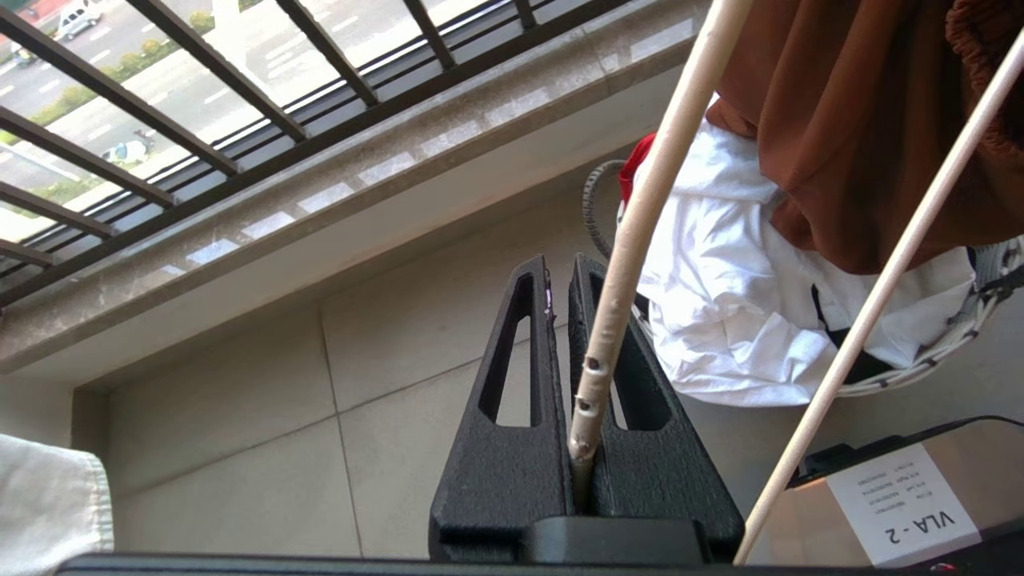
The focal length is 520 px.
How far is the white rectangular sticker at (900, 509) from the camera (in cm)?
51.5
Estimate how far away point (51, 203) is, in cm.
87.3
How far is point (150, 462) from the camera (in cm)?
114.6
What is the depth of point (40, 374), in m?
1.103
